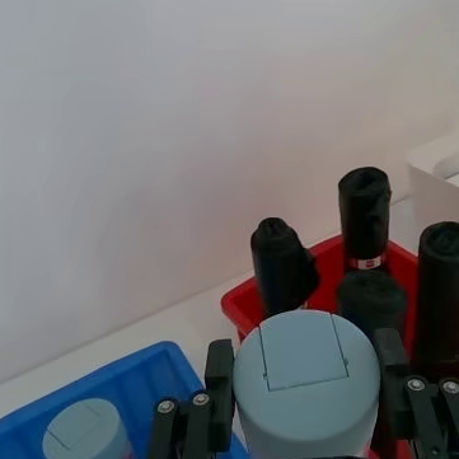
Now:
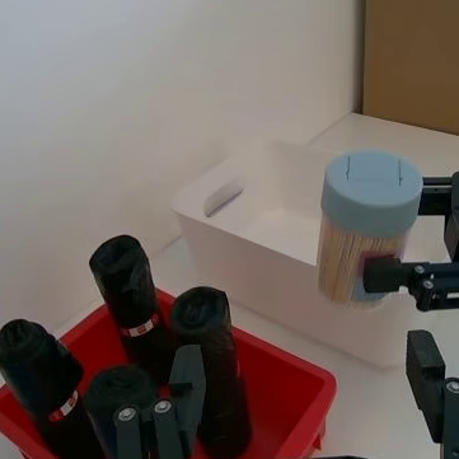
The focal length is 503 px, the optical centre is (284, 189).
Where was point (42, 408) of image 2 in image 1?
[276, 306]
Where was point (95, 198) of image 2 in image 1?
[332, 144]
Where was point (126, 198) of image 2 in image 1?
[357, 151]
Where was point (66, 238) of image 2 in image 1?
[300, 175]
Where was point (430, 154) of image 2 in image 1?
out of view
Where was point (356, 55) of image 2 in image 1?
out of view
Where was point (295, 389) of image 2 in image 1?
out of view
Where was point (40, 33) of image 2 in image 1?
out of view
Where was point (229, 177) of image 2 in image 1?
out of view
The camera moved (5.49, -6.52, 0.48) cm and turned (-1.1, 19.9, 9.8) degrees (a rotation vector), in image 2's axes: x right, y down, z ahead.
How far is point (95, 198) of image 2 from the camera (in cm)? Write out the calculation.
In image 1: (332, 144)
Lens distortion: small
Without the rotation = (332, 144) rotated by (1.1, -19.9, -9.8) degrees = (145, 140)
Disparity in y = 140 - 198 = -58 px
Pixels from centre = 140 - 189 = -49 px
Depth = (focal length * move down - pixels from centre * move ahead) / disparity = (503 * (-6.52) - (-49) * 0.48) / (-58) = (-3279.56 - (-23.52)) / (-58) = -3256.04 / (-58) = 56.1 cm
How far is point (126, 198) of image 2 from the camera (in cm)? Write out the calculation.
In image 1: (357, 151)
Lens distortion: small
Without the rotation = (357, 151) rotated by (1.1, -19.9, -9.8) degrees = (173, 144)
Disparity in y = 144 - 198 = -54 px
Pixels from centre = 144 - 189 = -45 px
Depth = (focal length * move down - pixels from centre * move ahead) / disparity = (503 * (-6.52) - (-45) * 0.48) / (-54) = (-3279.56 - (-21.6)) / (-54) = -3257.96 / (-54) = 60.3 cm
